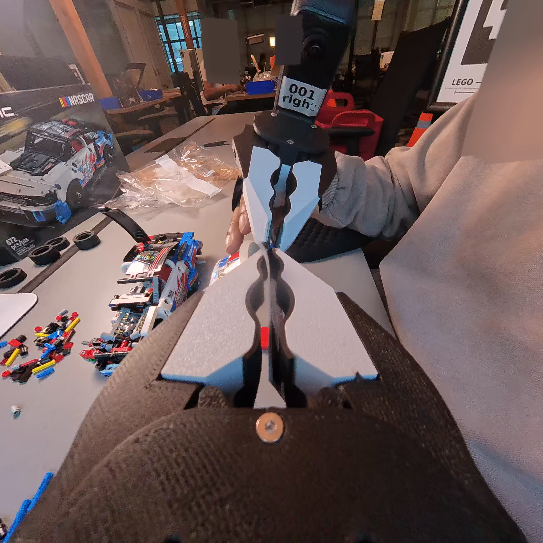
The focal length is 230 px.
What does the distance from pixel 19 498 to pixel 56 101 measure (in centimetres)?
69.6

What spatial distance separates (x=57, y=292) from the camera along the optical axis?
1.287 ft

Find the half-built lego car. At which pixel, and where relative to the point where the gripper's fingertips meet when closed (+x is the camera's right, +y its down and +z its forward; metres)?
(152, 296), offset (-0.154, 0.047, 0.142)

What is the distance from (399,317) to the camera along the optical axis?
0.922 feet

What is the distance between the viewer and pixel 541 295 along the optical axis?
179 millimetres

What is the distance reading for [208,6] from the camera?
16.053 ft

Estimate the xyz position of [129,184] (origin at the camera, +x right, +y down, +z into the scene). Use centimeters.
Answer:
(-36.4, -22.3, 58.4)

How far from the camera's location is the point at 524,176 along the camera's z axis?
0.684 feet

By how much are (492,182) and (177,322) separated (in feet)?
1.054

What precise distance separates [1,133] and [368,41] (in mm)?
6658

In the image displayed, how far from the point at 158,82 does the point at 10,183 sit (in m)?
5.354

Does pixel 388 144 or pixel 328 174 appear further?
pixel 388 144

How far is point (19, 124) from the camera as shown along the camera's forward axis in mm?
450

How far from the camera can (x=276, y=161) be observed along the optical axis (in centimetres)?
19.2

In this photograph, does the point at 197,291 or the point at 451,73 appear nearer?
the point at 197,291

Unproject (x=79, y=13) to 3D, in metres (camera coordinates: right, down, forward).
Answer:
(-2.817, -3.780, 3.345)

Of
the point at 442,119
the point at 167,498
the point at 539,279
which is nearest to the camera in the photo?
the point at 167,498

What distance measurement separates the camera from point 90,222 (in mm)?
581
